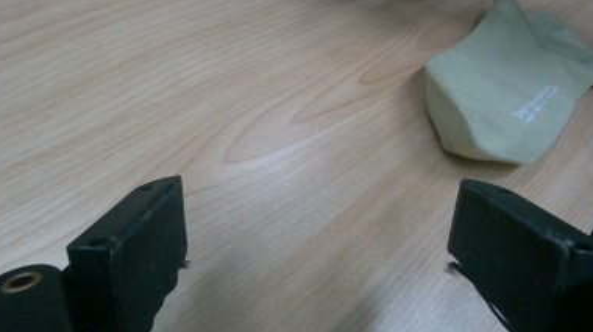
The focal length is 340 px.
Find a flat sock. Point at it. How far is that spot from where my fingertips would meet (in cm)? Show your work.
Where the fingertips would meet: at (316, 208), depth ≈ 11.4 cm
Flat sock: at (506, 95), depth ≈ 19.4 cm
Forward = object depth − fingertip depth = 19.4 − 11.4 = 8.0 cm
Right of the fingertips ≈ 11.7 cm
Down from the fingertips ≈ -5.9 cm
Total distance = √(forward² + right² + down²) = √(8.0² + 11.7² + (-5.9)²) = 15.4 cm
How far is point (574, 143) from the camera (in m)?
0.18
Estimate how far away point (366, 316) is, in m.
0.11
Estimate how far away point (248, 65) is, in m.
0.18
